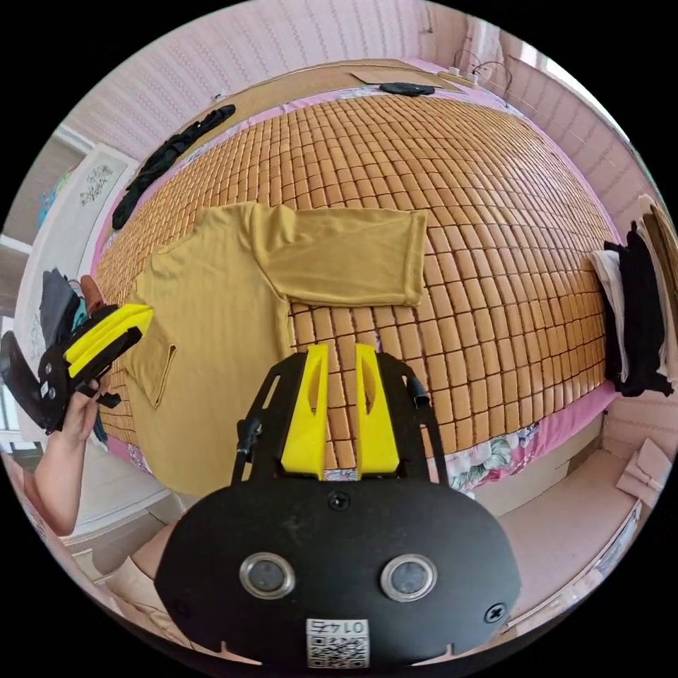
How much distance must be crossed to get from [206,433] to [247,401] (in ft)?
0.350

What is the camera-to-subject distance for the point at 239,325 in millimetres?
258

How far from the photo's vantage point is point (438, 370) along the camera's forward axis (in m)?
0.210

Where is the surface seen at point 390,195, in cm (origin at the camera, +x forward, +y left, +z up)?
(23.9, -7.4, 22.5)

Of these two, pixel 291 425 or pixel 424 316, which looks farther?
pixel 424 316

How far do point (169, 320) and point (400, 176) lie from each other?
18.77 inches

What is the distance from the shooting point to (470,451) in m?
0.198

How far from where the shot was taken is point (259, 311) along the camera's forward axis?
10.01 inches

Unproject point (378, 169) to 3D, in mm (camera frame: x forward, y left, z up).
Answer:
(245, -63, 290)

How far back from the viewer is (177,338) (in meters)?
0.281

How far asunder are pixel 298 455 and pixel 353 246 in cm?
24.5

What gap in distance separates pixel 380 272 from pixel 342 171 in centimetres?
20.8

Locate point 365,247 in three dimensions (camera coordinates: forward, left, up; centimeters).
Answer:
(23.5, -3.2, 12.7)

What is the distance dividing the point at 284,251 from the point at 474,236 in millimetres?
267

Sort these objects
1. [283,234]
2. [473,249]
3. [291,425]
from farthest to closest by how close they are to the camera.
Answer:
[283,234], [473,249], [291,425]

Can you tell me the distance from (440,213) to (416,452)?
11.81 inches

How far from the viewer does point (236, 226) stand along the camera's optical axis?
0.924 feet

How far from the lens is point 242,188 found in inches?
11.43

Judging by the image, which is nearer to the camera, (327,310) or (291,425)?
(291,425)

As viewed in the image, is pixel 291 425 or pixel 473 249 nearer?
pixel 291 425

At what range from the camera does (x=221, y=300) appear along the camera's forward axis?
0.270m

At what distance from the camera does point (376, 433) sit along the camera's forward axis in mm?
68

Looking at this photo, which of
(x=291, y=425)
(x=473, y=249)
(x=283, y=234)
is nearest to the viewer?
(x=291, y=425)
